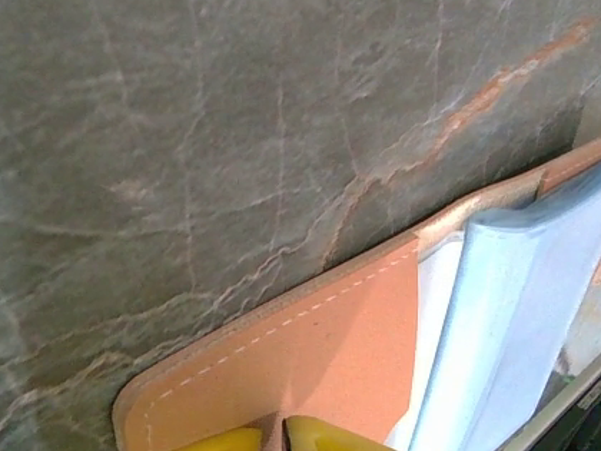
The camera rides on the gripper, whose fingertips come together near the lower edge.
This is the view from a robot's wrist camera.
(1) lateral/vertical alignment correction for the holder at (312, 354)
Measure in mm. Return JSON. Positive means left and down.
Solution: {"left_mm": -7, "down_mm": -15}
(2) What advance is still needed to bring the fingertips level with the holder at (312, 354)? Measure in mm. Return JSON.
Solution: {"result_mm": 6}
